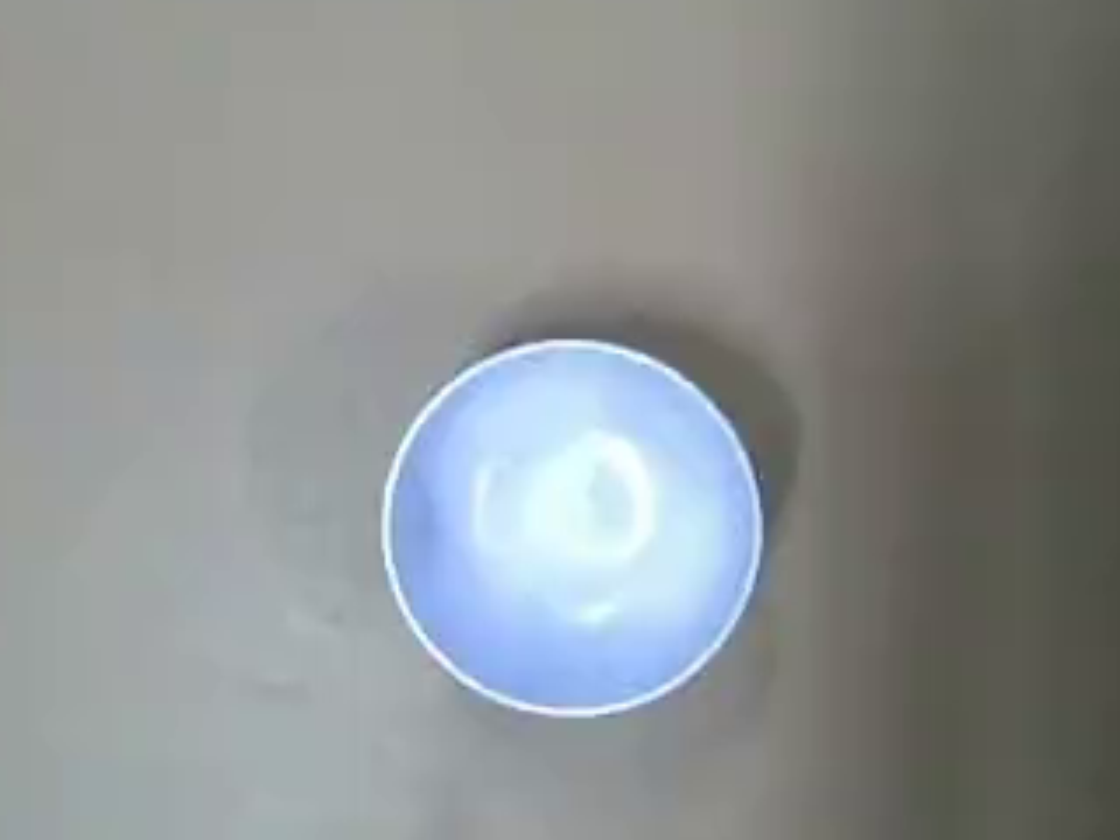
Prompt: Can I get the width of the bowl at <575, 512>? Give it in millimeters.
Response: 140 millimeters.

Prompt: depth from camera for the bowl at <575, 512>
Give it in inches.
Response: 21.0 inches.

